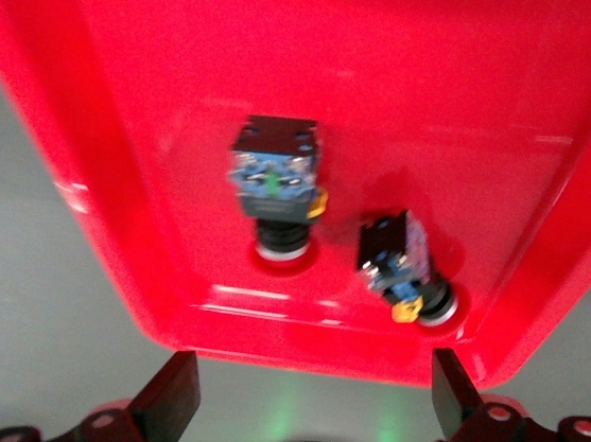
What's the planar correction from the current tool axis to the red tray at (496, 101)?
Shift 7.5 centimeters to the right and 11.2 centimeters up.
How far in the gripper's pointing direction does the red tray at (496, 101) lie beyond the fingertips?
Approx. 1.8 centimeters.
